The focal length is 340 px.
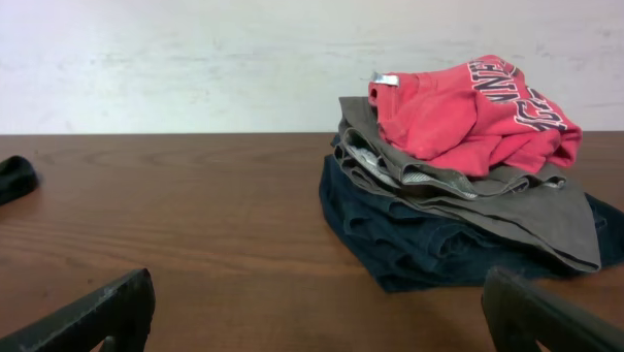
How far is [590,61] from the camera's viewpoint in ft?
1.704

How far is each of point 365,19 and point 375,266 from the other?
1.306 feet

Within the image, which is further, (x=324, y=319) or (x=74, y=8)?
(x=74, y=8)

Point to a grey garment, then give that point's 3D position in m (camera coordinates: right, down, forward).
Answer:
[474, 204], at (0.143, 0.025, 0.292)

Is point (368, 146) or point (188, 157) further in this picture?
point (188, 157)

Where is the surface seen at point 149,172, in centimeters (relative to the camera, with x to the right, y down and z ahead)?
(-25.8, -0.5, 53.0)

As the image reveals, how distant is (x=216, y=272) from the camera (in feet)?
1.111

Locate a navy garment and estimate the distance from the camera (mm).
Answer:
(422, 247), 297 mm

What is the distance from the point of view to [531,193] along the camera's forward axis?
295 mm

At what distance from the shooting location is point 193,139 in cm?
63.2

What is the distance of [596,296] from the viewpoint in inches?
11.20

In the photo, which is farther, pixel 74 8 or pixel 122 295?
pixel 74 8

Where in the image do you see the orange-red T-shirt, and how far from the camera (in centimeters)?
[473,118], 31.4 centimeters

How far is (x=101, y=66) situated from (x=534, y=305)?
2.379 feet

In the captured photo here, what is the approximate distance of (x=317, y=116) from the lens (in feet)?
2.019

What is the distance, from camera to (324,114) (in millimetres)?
611

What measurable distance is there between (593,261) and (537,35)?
0.403 m

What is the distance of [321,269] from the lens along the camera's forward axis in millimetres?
333

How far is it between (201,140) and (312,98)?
0.721 ft

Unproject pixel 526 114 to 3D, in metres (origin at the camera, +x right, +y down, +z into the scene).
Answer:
(0.205, -0.059, 0.314)
